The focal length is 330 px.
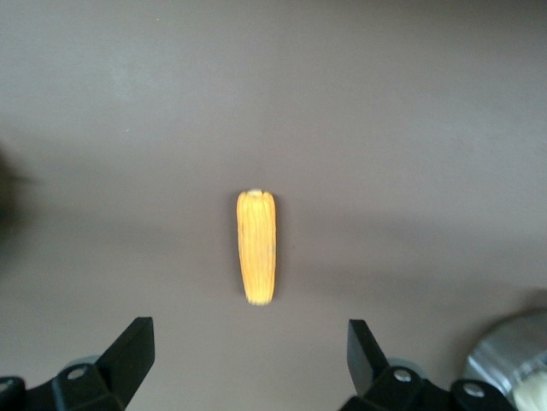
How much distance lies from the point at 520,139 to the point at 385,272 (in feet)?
0.826

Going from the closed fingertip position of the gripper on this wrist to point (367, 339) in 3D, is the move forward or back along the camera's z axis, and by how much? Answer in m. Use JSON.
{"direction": "back", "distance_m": 0.037}

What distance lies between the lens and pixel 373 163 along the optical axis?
0.446 metres

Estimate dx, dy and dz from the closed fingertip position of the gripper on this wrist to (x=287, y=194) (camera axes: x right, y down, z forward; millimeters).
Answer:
(27, -76, 293)

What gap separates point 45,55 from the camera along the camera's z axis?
0.429 meters

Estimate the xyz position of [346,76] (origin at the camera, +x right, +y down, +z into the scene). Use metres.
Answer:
(0.092, -0.168, 0.426)

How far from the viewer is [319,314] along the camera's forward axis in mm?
491

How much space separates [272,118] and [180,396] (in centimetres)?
45.1

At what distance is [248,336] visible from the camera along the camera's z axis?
0.500 m

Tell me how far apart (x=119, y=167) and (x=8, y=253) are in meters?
0.217

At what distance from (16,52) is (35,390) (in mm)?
493

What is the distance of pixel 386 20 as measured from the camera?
1.351ft

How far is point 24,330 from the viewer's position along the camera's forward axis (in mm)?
508

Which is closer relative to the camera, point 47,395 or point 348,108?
point 47,395

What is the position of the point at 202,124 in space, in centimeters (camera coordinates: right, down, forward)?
(-9.8, -11.0, 44.1)

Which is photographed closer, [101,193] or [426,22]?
[426,22]

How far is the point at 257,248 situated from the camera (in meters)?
0.431

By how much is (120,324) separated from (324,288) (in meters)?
0.315

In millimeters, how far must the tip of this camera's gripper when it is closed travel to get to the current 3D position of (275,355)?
381

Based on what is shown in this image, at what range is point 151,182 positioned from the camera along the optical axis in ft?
1.502

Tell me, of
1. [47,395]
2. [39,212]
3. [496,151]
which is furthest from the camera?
[39,212]

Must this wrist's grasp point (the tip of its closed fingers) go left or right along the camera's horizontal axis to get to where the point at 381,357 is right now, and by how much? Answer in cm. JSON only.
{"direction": "right", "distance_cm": 4.8}

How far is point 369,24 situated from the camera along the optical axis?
0.413 metres

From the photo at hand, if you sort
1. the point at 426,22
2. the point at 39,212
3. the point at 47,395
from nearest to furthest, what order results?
the point at 47,395 → the point at 426,22 → the point at 39,212

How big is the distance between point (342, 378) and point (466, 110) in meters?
0.426

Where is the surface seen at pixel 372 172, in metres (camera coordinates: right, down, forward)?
(0.131, -0.046, 0.449)

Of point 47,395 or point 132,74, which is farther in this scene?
point 132,74
